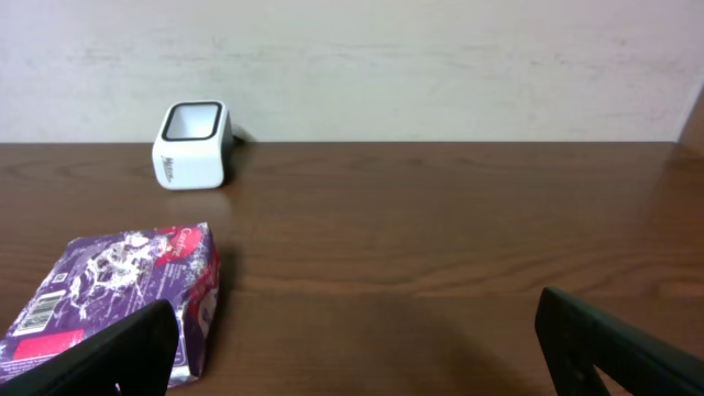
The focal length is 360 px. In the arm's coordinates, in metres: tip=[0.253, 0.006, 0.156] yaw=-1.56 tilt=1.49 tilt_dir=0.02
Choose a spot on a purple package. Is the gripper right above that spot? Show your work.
Purple package: at (123, 270)
Spot straight below the gripper: below the image
Gap right in the image ≈ -0.173 m
Gap up in the image ≈ 0.140 m
Image right, in the arm's axes = (cos(yaw), sin(yaw)) = (cos(-1.56), sin(-1.56)) = (0.011, -1.000)
Image up, in the arm's axes = (-sin(yaw), cos(yaw)) = (1.000, 0.011)
Move = gap right × image right + gap up × image up = -0.173 × (0.011, -1.000) + 0.140 × (1.000, 0.011) = (0.138, 0.175) m
Target = tip + move = (0.253, 0.006) + (0.138, 0.175) = (0.391, 0.181) m
Distance to move = √(0.138² + 0.175²) = 0.223 m
Lined up (within 0.02 m)? 0.223 ≥ 0.02, so no
